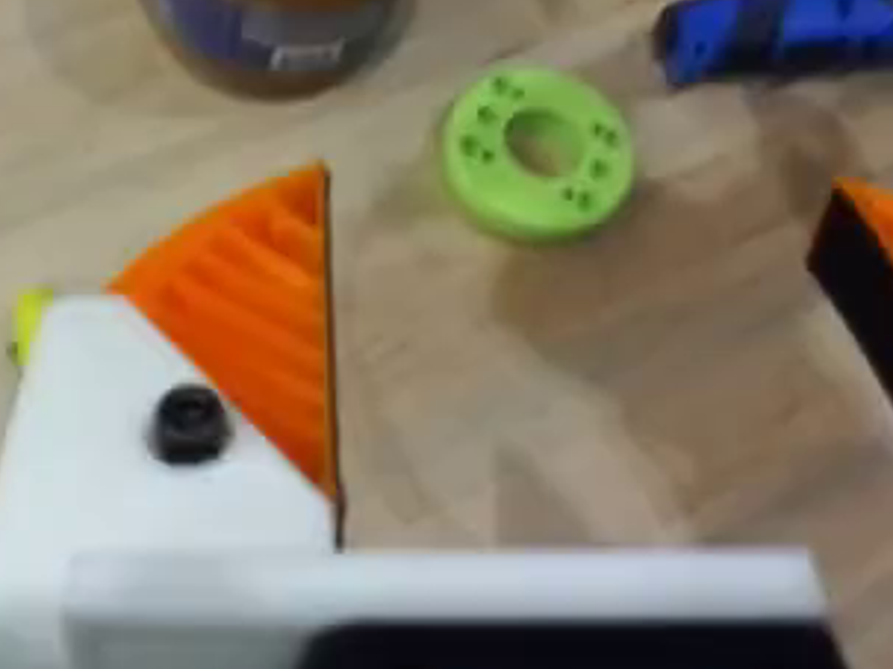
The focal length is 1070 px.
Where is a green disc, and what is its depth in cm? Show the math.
Position in the image: (534, 137)
Edge pixels: (443, 154), (632, 154)
Size in pixels = 632 - 443 = 189 px
Physical size ≈ 9.2 cm
Distance from the camera = focal length · physical size / size in pixels = 1070 · 9.2 / 189 = 52.1 cm
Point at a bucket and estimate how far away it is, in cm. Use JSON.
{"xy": [272, 33], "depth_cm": 48.1}
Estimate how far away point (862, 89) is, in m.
0.581
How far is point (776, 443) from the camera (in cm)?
46.7
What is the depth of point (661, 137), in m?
0.548
